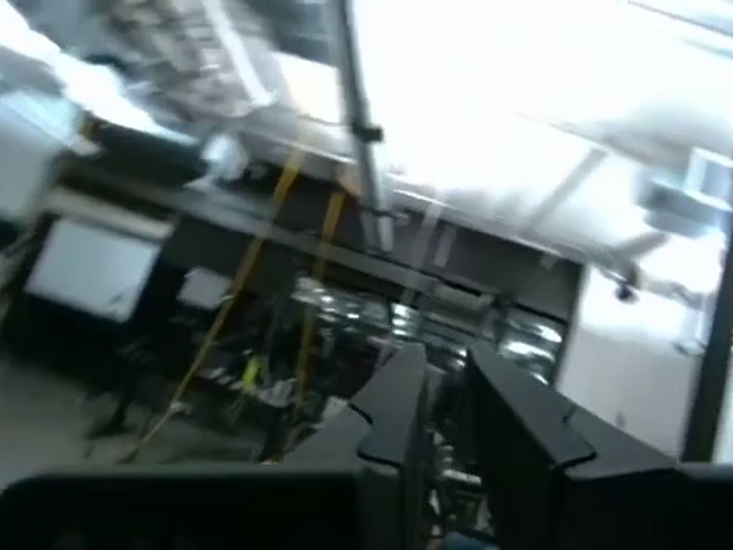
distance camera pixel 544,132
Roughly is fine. 2.6 m
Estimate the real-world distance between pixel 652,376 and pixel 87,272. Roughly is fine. 4.1 m
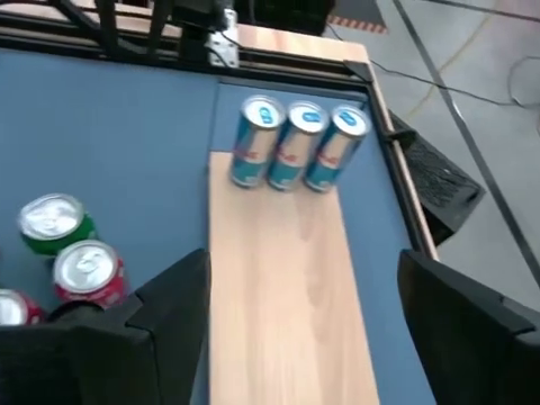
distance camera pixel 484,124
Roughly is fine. 2.4 m
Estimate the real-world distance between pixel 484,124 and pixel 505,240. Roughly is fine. 0.9 m
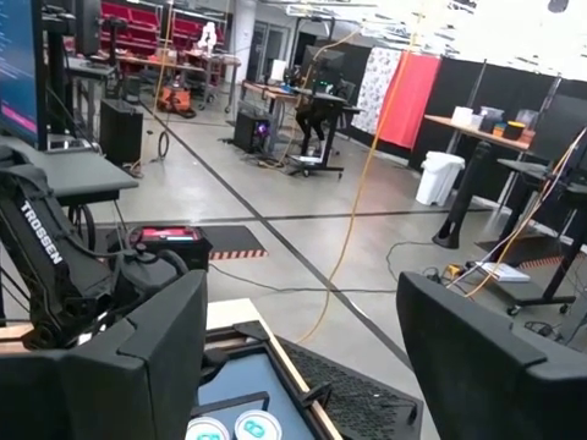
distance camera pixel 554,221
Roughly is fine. 4.6 m
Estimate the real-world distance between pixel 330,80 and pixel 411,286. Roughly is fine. 5.3 m
